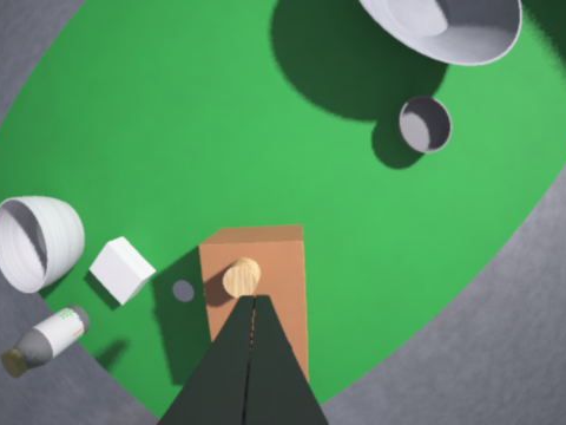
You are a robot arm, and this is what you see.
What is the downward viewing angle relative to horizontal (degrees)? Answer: 82°
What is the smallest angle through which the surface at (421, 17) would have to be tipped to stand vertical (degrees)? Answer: 90°
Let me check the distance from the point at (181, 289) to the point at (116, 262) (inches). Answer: 3.0 in
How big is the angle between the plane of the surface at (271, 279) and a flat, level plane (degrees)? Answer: 0°
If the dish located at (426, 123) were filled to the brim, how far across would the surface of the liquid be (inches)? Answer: 2.0 in
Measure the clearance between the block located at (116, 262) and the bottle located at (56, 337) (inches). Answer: 3.3 in
